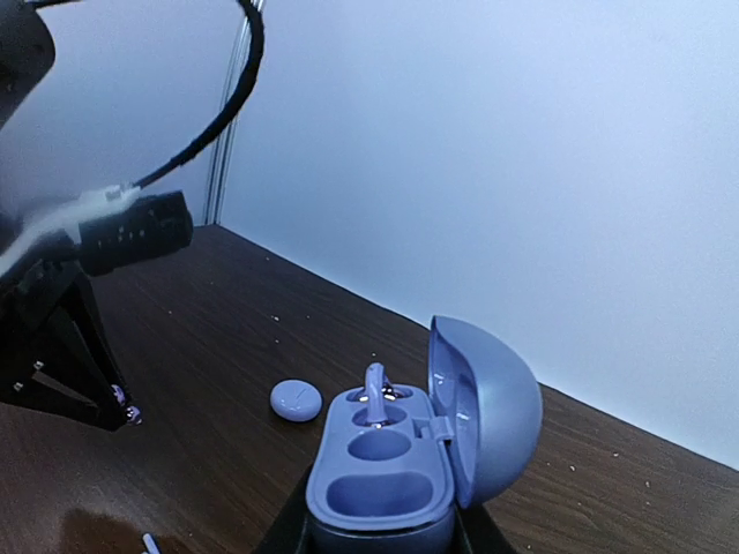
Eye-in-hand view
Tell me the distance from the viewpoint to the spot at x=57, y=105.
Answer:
445 mm
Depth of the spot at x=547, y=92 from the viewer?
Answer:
475 mm
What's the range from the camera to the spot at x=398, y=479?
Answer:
67 mm
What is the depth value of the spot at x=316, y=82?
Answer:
650 mm
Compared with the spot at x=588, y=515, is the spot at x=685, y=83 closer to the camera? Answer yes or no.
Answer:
No
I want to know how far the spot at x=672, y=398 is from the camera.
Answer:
447 mm
